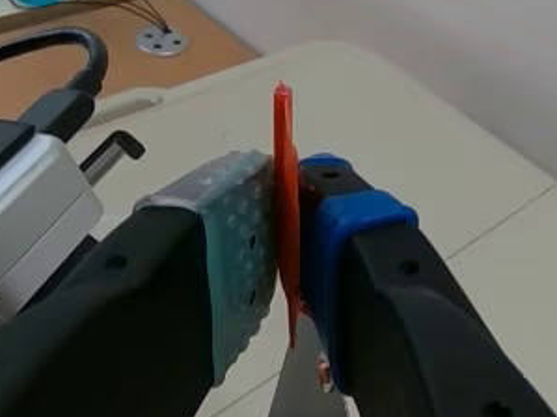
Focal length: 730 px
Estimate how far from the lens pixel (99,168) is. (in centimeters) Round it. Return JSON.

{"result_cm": 28}

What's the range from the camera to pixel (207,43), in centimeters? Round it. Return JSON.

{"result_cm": 109}

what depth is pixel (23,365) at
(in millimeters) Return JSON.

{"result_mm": 73}

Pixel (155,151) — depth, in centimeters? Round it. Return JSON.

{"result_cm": 58}

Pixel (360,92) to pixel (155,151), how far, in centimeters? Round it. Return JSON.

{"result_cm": 21}

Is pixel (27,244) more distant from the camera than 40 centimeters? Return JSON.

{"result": false}

